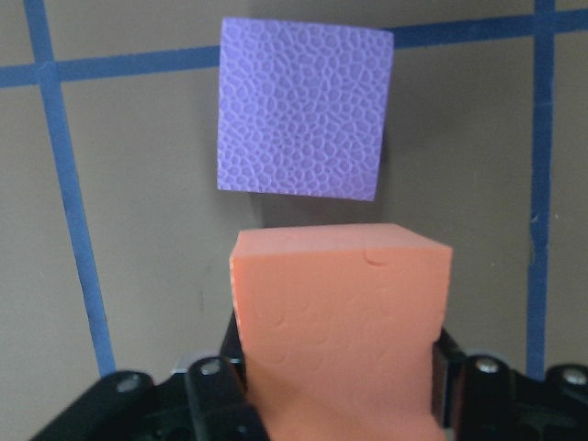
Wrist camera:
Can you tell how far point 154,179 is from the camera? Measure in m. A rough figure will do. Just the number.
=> 0.22
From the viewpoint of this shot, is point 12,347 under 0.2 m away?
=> no
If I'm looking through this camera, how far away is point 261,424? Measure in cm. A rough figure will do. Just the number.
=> 8
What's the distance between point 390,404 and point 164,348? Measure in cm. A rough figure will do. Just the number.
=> 15
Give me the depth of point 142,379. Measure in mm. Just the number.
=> 104
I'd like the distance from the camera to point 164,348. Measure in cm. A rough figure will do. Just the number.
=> 24
